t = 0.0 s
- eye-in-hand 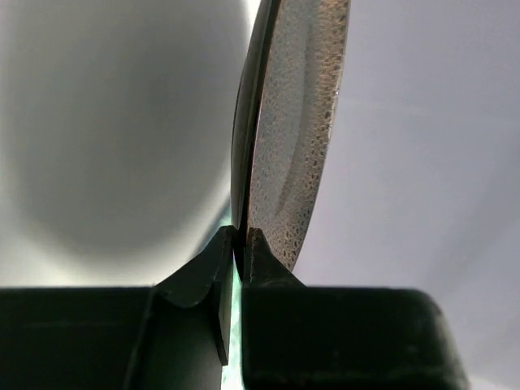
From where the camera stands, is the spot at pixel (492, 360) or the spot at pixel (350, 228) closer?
The spot at pixel (350, 228)
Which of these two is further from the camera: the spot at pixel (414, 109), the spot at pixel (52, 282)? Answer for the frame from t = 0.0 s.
The spot at pixel (414, 109)
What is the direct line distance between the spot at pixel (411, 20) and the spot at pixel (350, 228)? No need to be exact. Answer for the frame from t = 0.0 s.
Around 40 centimetres
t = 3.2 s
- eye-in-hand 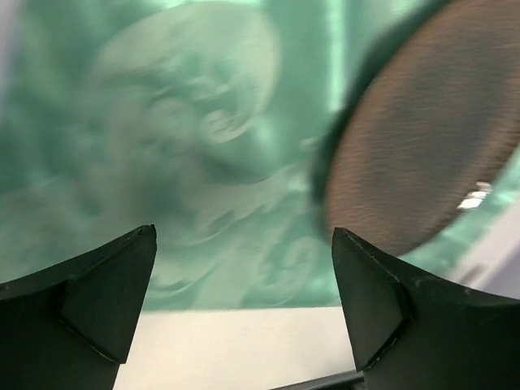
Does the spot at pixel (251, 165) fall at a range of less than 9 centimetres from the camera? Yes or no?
No
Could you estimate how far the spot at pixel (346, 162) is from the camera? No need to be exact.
Around 23 centimetres
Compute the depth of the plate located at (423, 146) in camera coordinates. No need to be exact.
Around 27 centimetres
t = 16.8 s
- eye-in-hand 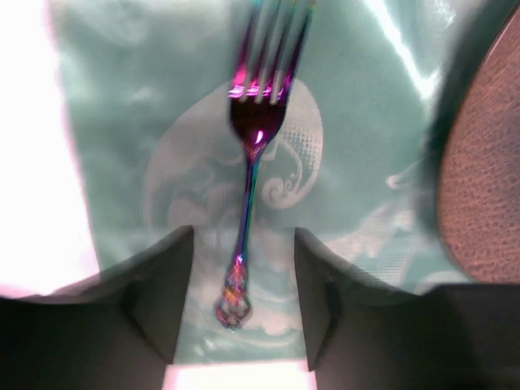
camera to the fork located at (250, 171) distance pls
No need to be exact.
Around 16 centimetres
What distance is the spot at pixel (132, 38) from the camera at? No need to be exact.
Around 12 centimetres
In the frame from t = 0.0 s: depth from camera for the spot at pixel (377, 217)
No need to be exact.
Around 61 centimetres
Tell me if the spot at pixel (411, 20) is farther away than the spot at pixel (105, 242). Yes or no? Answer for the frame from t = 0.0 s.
Yes
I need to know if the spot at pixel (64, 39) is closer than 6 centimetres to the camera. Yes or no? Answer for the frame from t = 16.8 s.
No
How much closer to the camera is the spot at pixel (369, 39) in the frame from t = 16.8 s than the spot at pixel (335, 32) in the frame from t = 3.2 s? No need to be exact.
5 centimetres
